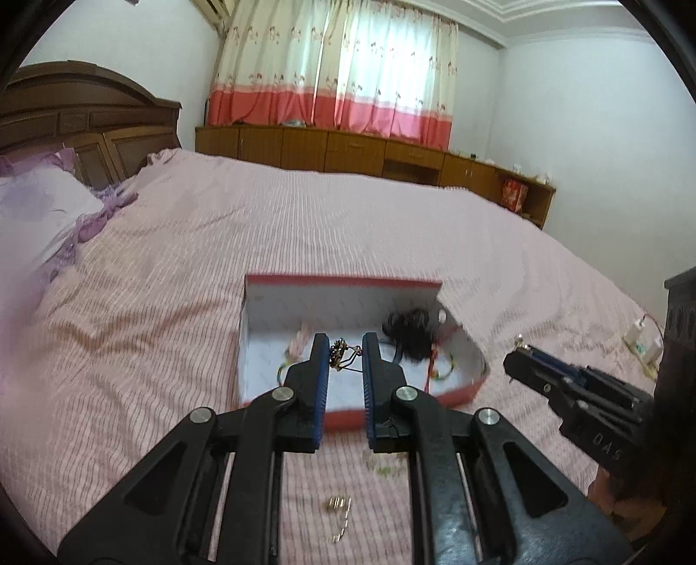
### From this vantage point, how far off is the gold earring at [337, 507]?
15.9 centimetres

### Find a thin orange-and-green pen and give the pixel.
The camera can't see the thin orange-and-green pen from here.

